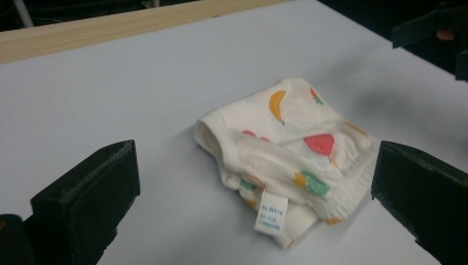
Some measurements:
* **the white label width, estimated:** 0.02 m.
* **the cloth depth from viewpoint:** 0.19 m.
